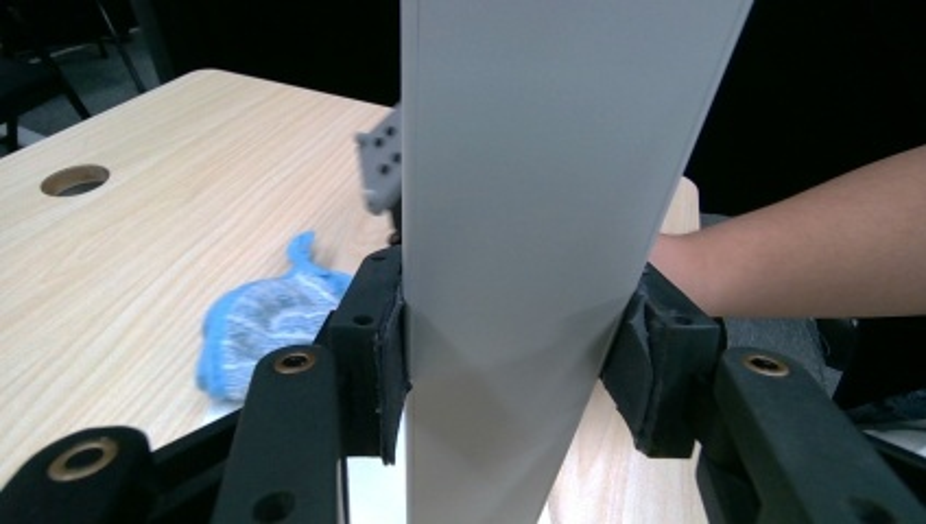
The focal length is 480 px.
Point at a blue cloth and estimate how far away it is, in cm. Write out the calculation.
Position in the image: (267, 315)
Edge pixels: (196, 378), (326, 268)
Span in pixels = √((326 − 196)² + (378 − 268)²) = 170 px
Actual span ≈ 10.0 cm
Depth = focal length × actual span / span in pixels = 480 × 10.0 / 170 = 28.2 cm
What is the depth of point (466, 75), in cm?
6.1
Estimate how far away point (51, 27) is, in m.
1.869
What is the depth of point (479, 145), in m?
0.067
